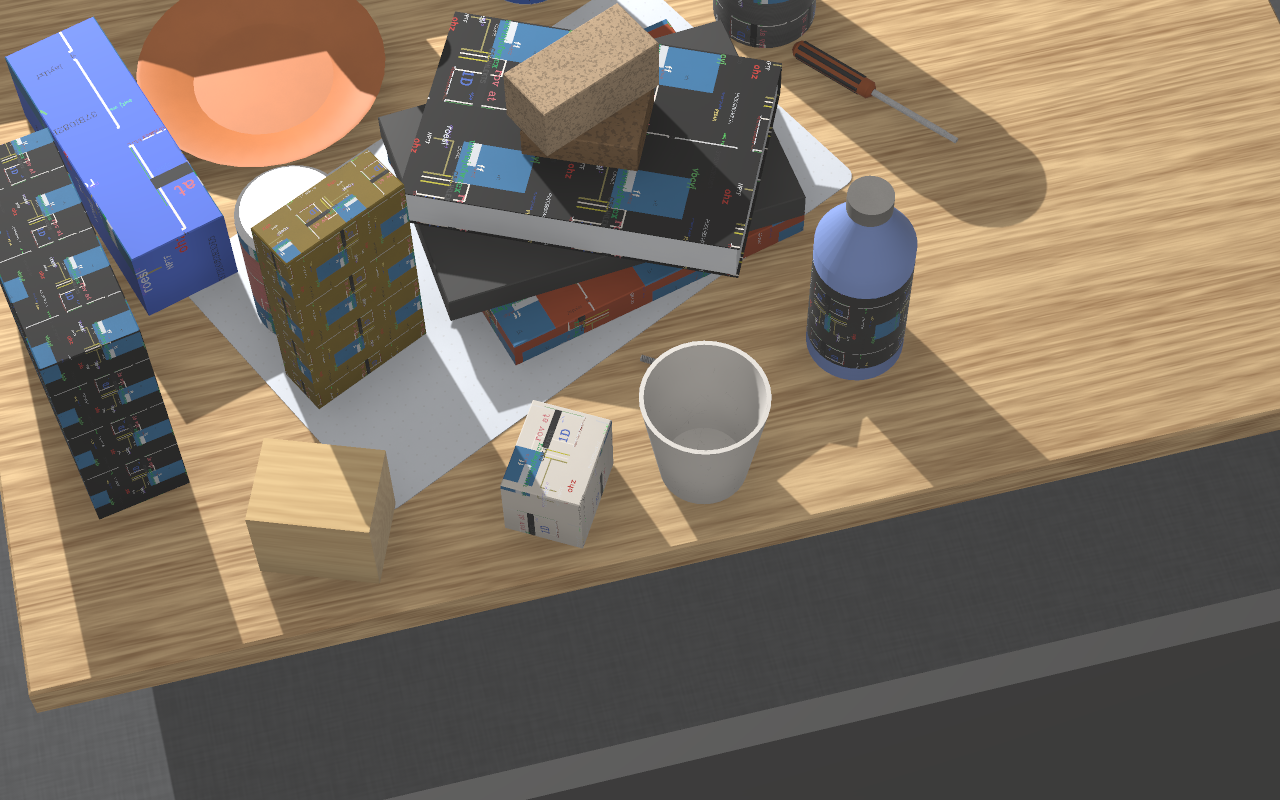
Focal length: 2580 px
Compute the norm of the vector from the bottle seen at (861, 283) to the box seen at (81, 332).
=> That's roughly 0.48 m.
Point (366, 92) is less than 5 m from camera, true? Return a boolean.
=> True
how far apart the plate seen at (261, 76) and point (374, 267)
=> Somewhere around 0.28 m.
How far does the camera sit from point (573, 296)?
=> Close to 1.74 m.
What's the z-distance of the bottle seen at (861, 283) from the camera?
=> It's 1.63 m away.
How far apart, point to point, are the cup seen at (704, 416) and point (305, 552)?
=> Looks like 0.28 m.
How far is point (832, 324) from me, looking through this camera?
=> Point (832, 324) sits about 1.68 m away.
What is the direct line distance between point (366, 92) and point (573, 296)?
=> About 0.24 m, straight-line.
